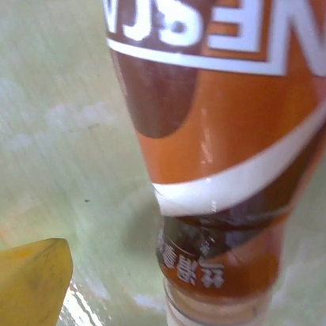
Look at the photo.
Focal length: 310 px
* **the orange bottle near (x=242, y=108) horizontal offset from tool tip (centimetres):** right by 0.6
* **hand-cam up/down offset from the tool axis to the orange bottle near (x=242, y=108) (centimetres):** up by 5.3
